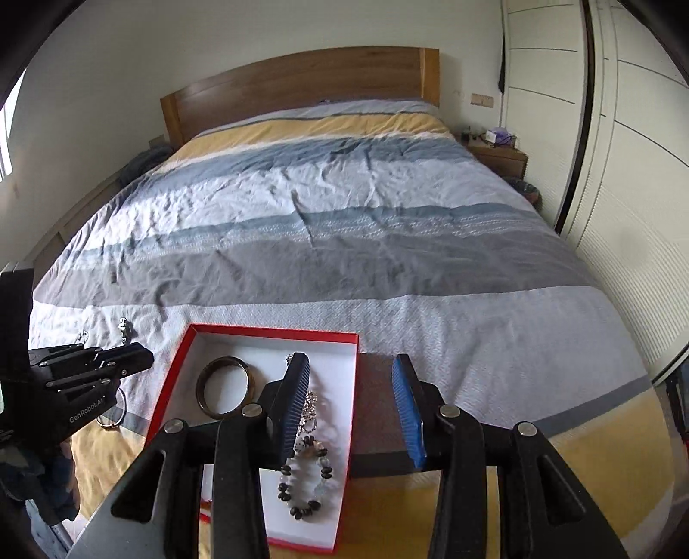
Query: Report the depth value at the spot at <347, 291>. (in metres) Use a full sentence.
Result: The distance from the camera to the spot at <347, 291> is 0.343 m.
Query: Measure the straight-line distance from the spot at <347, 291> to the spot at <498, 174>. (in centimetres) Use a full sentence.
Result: The direct distance between the spot at <347, 291> and the spot at <498, 174> works out to 144.2 cm.
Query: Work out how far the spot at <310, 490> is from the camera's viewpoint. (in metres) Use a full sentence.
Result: Measured from the camera, the spot at <310, 490> is 0.184 m away.
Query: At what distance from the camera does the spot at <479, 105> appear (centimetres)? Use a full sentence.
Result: The spot at <479, 105> is at a depth of 128.9 cm.
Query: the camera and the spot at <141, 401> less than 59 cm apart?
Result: Yes.
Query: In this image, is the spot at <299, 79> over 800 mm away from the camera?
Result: Yes.
